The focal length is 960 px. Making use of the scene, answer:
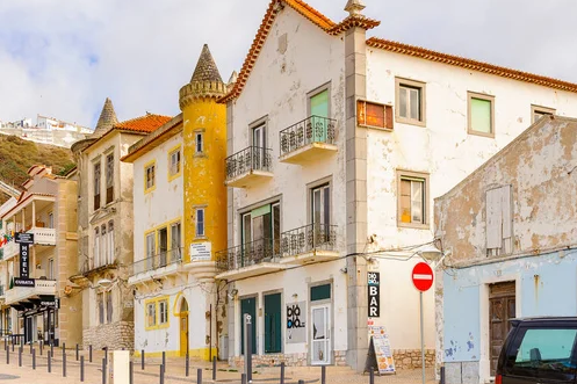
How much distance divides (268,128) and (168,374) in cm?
959

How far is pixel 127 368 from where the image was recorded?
21.1 metres

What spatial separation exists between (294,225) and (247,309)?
14.6 ft

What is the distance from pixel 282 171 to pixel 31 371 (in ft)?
34.4

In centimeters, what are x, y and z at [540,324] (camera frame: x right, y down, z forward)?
(314, 165, 1204)

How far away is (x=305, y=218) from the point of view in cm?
3102

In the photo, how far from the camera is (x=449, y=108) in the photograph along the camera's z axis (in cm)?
3136

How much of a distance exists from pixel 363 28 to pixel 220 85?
379 inches

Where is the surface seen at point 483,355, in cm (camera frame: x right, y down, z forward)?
(460, 386, 2280)

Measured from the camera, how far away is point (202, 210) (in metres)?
37.0

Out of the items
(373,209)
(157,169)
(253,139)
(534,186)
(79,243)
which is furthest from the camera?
(79,243)

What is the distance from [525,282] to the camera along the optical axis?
21.7 metres

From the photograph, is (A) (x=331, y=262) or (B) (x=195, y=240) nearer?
(A) (x=331, y=262)

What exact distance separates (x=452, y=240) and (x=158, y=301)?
773 inches

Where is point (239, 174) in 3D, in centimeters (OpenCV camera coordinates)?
(-172, -61, 3382)

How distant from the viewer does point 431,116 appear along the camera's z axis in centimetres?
3094

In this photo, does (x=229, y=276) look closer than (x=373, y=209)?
No

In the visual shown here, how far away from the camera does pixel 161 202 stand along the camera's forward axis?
4074 cm

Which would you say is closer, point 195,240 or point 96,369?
point 96,369

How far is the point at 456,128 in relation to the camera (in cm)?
3148

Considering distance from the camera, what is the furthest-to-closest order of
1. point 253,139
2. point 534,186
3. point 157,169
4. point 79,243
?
point 79,243, point 157,169, point 253,139, point 534,186

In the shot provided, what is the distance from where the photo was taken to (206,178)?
122ft

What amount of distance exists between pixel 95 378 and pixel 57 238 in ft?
94.9
